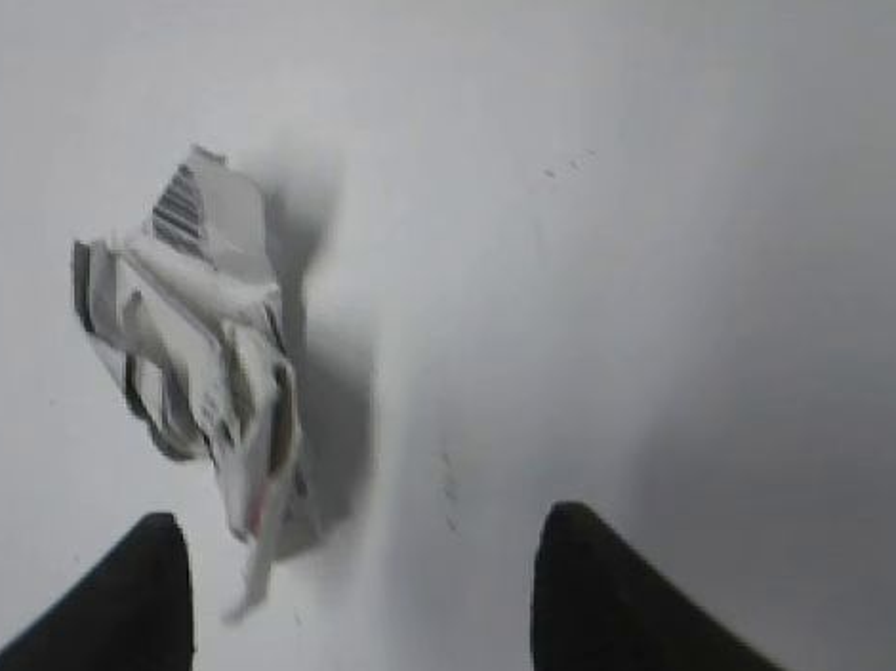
Input: How much reach is still needed along the approach axis to get level with the waste paper located at (x=203, y=374)?
Output: about 0.062 m
Input: Should the jaws be shifted right to match up with the waste paper located at (x=203, y=374)? (Y/N)
Output: N
Input: I'm the arm. In my wrist camera, how far is the waste paper located at (x=203, y=374) above or below where I'm pointing?
Output: 0.003 m up
